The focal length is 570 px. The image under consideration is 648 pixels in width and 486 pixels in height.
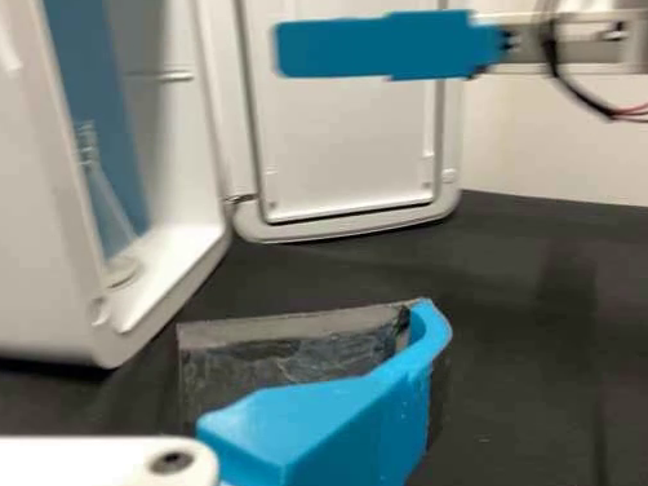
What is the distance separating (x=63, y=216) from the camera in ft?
1.243

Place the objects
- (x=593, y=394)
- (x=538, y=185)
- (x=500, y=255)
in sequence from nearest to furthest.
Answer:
(x=593, y=394), (x=500, y=255), (x=538, y=185)

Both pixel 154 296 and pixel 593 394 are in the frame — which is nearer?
pixel 593 394

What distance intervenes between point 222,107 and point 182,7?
97 millimetres

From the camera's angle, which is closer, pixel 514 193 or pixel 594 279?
pixel 594 279

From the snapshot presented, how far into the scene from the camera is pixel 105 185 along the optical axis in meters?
0.561

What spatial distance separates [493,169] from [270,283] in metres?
0.374

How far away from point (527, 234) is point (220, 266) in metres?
0.345

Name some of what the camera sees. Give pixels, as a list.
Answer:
- flask [98, 206]

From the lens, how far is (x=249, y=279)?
1.907 feet

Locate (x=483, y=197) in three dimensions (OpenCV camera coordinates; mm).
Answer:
(216, -62, 775)

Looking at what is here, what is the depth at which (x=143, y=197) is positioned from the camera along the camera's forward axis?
0.625 m

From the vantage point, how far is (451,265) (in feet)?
1.929

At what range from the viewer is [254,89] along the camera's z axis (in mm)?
602

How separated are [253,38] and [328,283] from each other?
254 millimetres

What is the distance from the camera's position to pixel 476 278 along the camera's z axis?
0.558 m

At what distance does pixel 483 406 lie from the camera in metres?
0.386

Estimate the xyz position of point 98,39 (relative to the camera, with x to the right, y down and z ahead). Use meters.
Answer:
(-0.208, -0.188, 0.555)
